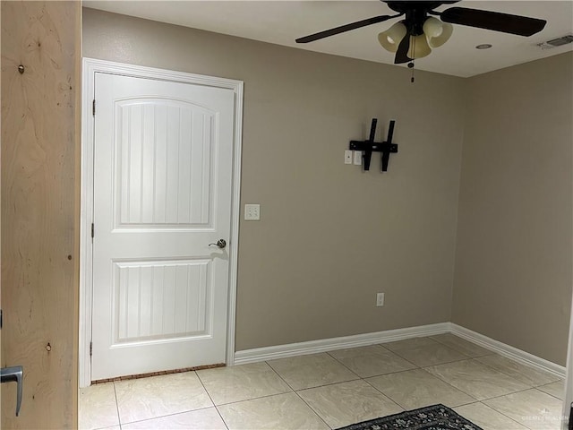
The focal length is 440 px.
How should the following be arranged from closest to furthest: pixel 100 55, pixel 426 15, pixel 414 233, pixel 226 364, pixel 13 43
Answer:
pixel 13 43
pixel 426 15
pixel 100 55
pixel 226 364
pixel 414 233

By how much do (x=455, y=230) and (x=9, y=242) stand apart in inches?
156

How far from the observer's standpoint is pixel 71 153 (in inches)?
40.3

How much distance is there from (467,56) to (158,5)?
238cm

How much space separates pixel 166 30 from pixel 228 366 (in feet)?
8.03

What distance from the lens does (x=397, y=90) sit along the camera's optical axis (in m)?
3.83

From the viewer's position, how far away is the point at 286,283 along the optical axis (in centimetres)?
350

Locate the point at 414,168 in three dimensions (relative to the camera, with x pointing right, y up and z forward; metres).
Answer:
(1.16, 0.42, 3.98)

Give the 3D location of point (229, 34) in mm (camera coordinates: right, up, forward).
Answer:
(-406, 1287, 3119)

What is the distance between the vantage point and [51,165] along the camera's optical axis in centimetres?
101

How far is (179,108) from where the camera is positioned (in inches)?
120

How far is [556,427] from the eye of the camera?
2.57m

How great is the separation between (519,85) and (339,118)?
1.54 m

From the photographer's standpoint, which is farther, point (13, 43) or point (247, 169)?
point (247, 169)

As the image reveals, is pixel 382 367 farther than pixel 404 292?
No

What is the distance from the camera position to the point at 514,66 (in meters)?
3.68

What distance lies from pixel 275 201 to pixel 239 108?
2.44 ft

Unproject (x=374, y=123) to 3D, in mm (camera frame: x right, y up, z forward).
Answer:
(735, 765, 3645)

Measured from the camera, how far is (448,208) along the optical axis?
4.19 meters

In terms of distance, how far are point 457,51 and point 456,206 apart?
1495 mm

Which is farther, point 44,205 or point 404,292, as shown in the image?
point 404,292

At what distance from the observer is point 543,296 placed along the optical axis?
3443 millimetres

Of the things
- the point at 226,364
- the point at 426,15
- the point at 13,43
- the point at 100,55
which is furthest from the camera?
the point at 226,364
